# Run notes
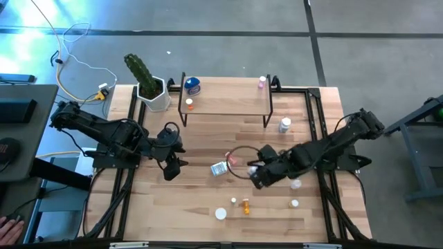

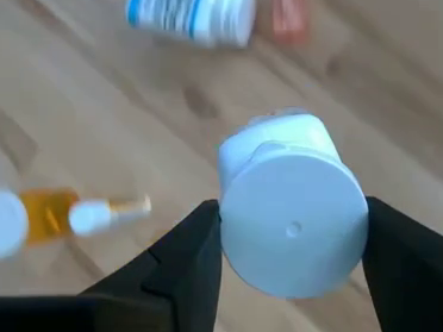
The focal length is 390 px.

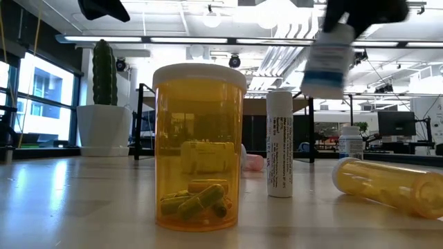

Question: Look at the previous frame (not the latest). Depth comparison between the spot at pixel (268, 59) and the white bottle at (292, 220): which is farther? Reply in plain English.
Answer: From the camera's viewpoint, the farther of the spot at pixel (268, 59) and the white bottle at (292, 220) is the spot at pixel (268, 59).

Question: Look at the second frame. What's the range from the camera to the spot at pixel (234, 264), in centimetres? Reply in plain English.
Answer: From where the picture was taken, the spot at pixel (234, 264) is about 10.2 centimetres away.

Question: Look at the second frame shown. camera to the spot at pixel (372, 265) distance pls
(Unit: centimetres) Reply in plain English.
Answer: The distance between the camera and the spot at pixel (372, 265) comes out to 9.0 centimetres.

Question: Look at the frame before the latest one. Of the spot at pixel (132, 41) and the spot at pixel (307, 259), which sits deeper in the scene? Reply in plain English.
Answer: When the spot at pixel (132, 41) and the spot at pixel (307, 259) are compared by camera distance, the farther is the spot at pixel (132, 41).

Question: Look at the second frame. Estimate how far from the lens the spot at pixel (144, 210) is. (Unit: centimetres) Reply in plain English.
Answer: The spot at pixel (144, 210) sits 31.0 centimetres from the camera.

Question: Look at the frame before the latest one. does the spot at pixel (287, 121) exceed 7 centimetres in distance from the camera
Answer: yep

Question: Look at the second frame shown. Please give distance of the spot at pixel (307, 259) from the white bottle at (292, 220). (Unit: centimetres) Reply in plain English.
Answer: The Euclidean distance from the spot at pixel (307, 259) to the white bottle at (292, 220) measures 1.1 centimetres.

